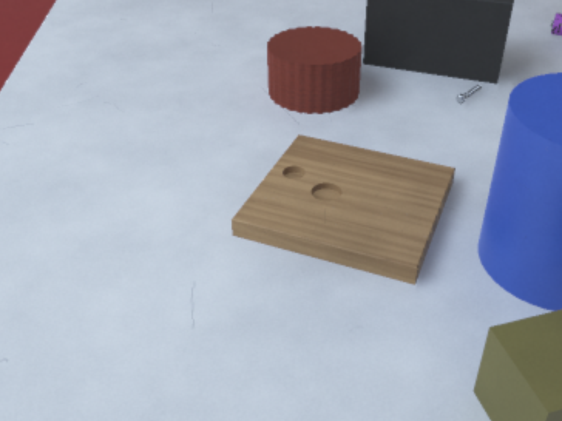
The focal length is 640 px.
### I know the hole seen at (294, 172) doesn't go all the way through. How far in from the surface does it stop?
4mm.

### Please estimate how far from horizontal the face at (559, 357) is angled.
0°.

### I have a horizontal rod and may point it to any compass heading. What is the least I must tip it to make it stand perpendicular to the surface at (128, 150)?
90°.

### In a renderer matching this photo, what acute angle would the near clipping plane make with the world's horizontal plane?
52°.

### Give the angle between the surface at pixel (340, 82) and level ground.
90°.

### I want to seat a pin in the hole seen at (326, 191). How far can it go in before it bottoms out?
3mm.

